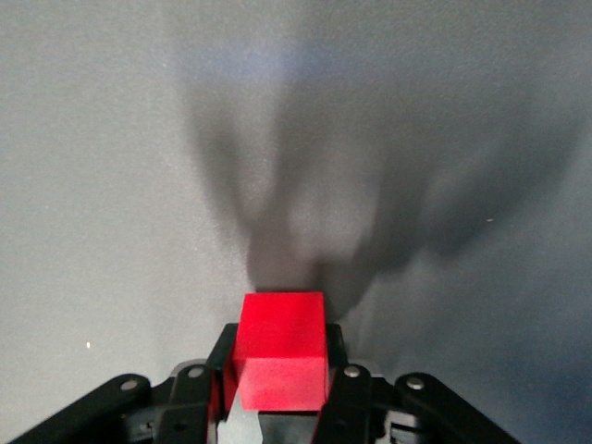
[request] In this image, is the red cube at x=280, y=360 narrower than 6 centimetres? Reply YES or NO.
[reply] YES
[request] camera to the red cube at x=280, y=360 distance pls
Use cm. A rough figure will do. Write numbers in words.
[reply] thirteen centimetres
